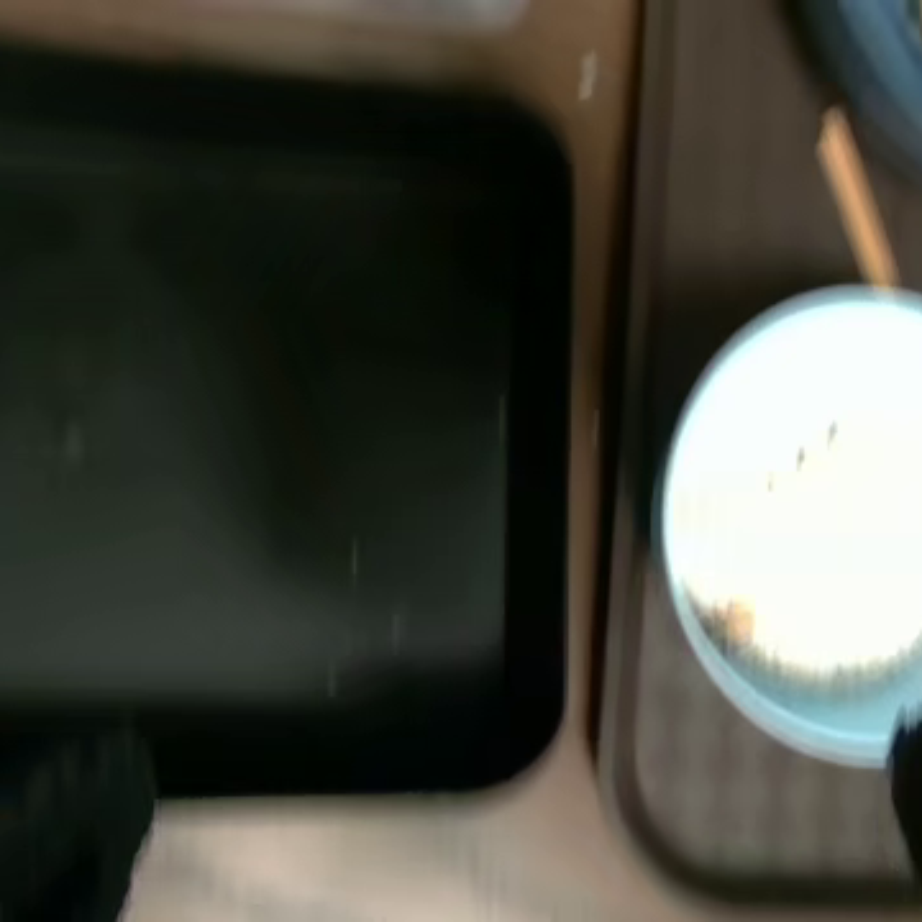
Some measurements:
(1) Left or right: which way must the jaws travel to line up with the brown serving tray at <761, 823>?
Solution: right
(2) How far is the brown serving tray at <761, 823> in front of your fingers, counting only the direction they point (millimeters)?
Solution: 111 mm
